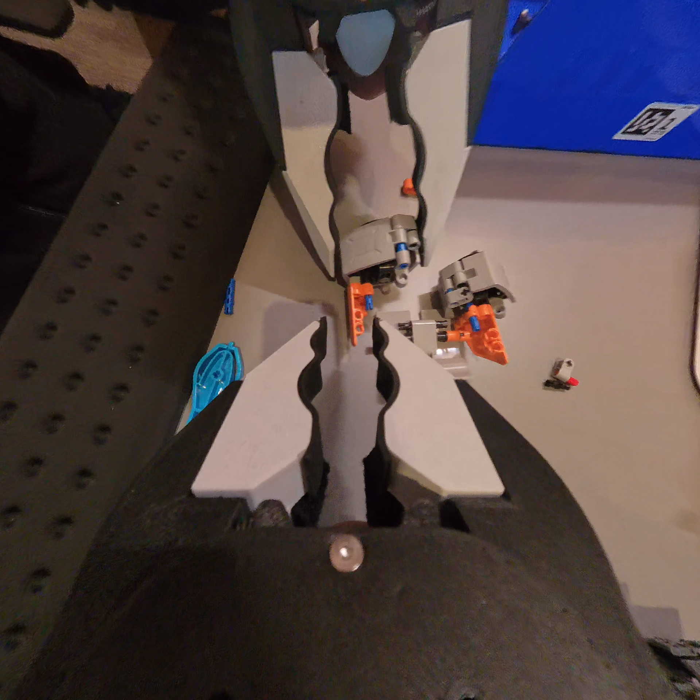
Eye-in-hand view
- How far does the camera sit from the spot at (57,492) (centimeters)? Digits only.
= 14.1
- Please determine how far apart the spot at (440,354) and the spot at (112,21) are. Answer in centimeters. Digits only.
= 190.9
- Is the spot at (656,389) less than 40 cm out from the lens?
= yes
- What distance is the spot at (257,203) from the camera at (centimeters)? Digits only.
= 20.9
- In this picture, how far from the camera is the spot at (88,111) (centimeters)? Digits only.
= 25.7
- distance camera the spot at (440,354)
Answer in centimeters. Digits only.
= 19.9
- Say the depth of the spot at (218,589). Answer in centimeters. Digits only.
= 4.5
